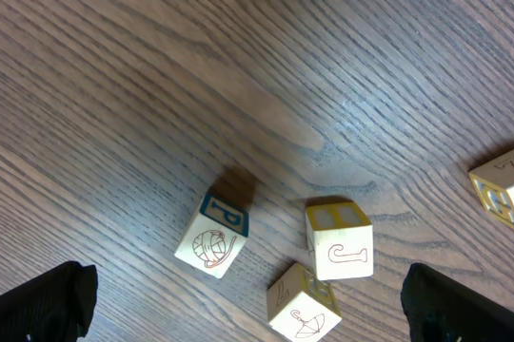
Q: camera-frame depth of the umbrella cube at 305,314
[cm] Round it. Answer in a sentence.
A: The image puts the umbrella cube at 305,314 at a depth of 17 cm.
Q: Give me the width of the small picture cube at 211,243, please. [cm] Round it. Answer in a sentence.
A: The width across the small picture cube at 211,243 works out to 3 cm.
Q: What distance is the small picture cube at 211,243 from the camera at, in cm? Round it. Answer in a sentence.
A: The depth of the small picture cube at 211,243 is 16 cm.
